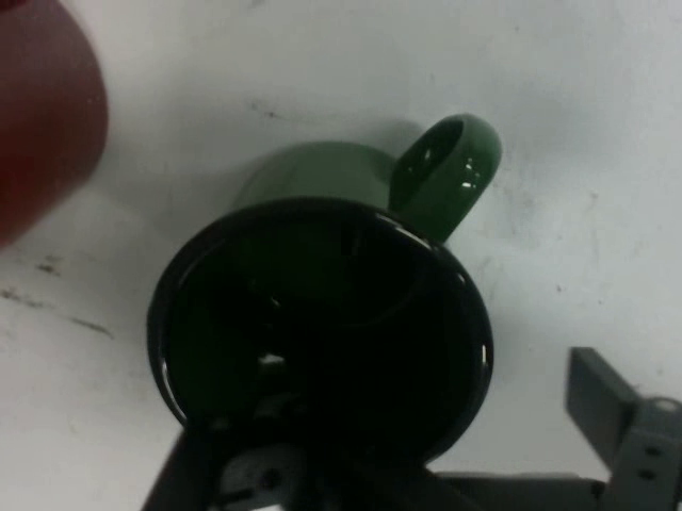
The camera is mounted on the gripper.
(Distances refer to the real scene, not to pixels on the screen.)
The direct distance between point (38, 279) and point (529, 178) works out to 189 millimetres.
Seen from the camera, point (653, 342) lies at a depth of 249 millimetres.
From point (653, 342) to point (505, 410) it is 63 millimetres.
Measured from the camera, point (505, 287) is 242 millimetres away.
Given point (529, 178) and point (505, 410), the farther one from the lens is point (505, 410).
Measured in 3D, the distance from point (617, 335) to point (181, 162) is 175 millimetres.
